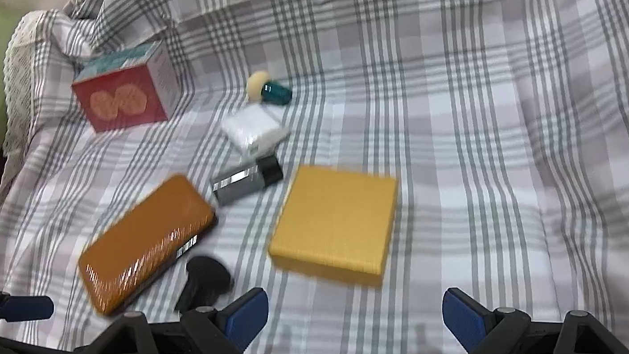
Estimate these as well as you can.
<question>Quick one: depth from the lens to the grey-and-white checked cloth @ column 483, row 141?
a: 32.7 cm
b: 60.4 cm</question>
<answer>a</answer>
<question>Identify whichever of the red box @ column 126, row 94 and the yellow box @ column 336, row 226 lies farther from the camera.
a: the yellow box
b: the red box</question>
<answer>b</answer>
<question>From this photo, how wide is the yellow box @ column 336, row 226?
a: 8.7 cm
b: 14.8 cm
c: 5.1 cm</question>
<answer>a</answer>
